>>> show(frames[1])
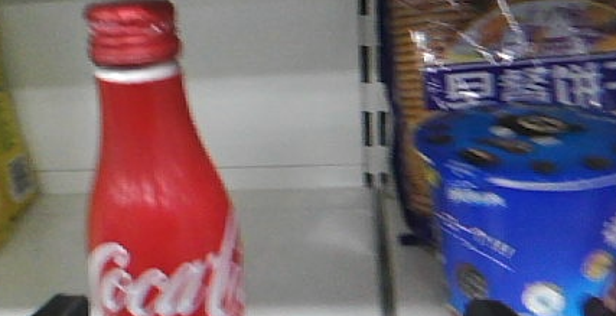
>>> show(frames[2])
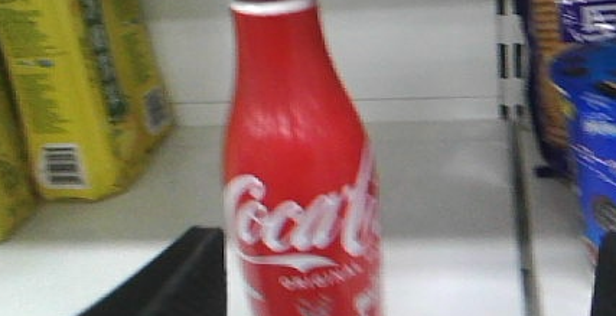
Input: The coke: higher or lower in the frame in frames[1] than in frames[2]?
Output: lower
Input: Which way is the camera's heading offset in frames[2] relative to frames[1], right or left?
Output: left
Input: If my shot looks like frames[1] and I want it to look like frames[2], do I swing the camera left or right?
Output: left
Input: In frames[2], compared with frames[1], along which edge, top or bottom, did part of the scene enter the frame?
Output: bottom
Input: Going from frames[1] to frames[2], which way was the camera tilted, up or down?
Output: down
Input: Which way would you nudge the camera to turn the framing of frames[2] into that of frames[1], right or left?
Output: right
